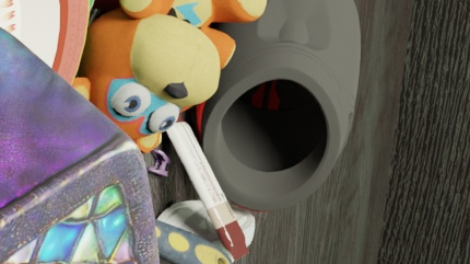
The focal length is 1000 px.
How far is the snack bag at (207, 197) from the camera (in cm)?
100.4
